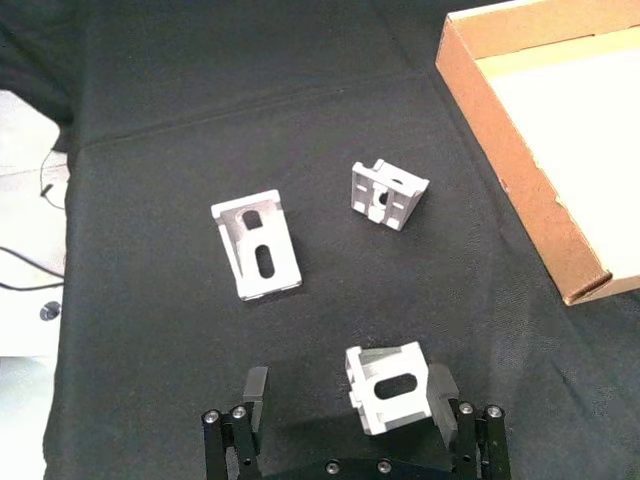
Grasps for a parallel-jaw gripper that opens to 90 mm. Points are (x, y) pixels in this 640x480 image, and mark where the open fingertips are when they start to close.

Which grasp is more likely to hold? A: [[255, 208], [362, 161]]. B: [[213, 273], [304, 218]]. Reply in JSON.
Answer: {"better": "B", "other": "finger_hits_object"}

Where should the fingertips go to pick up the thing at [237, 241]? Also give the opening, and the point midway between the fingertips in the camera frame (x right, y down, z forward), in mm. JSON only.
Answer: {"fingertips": [[210, 261], [309, 234]], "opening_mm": 57, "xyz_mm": [-33, 4, 223]}

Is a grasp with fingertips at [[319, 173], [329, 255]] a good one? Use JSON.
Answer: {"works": false, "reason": "slips"}

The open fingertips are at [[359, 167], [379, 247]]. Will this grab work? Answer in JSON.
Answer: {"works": true}

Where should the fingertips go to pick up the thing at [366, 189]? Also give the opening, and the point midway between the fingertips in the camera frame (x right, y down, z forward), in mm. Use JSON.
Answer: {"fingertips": [[330, 180], [432, 233]], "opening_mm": 69, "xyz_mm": [36, -21, 235]}

